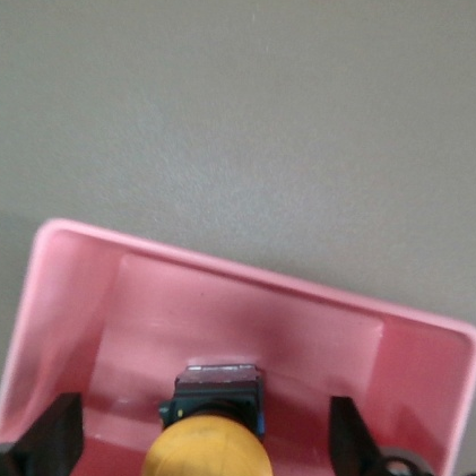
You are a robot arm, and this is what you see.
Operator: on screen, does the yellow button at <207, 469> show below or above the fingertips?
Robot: The yellow button at <207, 469> appears below the fingertips in the photo.
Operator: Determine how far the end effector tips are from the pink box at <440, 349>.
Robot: 3.5 in from the fingertips.
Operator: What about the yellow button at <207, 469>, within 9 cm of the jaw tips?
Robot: yep
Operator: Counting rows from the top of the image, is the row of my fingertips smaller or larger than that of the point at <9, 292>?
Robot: The row number is larger for the fingertips.
